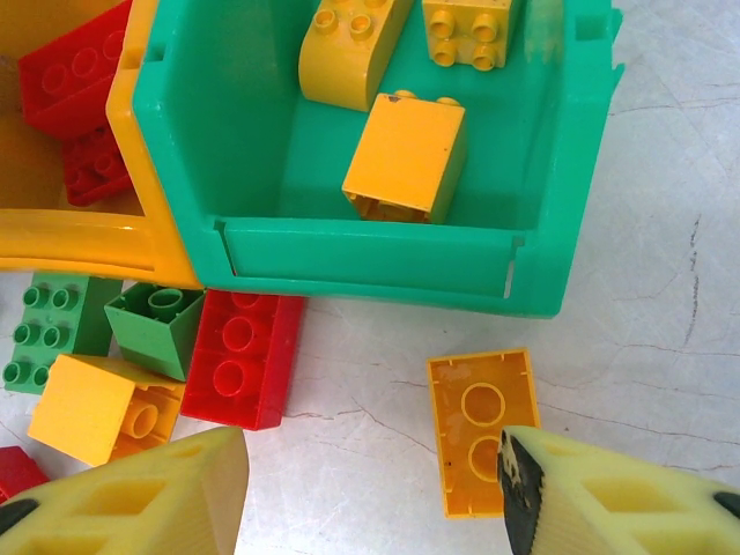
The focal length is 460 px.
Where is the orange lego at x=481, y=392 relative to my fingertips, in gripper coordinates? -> Right by 0.035 m, then down by 0.022 m, then forward by 0.044 m
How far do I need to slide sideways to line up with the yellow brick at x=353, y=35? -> Left by 0.007 m
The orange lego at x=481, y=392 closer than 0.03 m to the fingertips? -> No
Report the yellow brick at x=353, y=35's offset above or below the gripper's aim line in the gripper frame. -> Up by 0.080 m
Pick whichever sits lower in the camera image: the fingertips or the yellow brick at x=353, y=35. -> The fingertips
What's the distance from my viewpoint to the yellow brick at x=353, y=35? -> About 0.181 m
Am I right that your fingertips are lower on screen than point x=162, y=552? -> No
